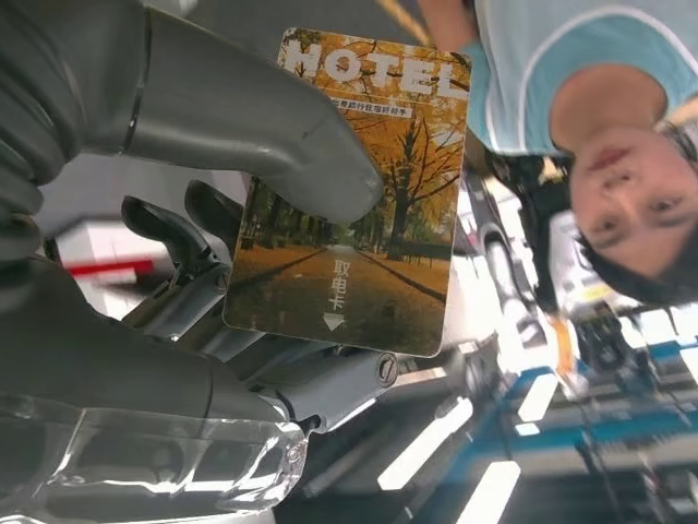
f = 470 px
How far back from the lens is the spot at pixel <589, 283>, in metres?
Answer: 1.683 metres.
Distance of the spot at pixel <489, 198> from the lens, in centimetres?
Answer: 190.5 centimetres.
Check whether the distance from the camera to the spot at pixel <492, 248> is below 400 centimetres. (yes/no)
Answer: Yes.
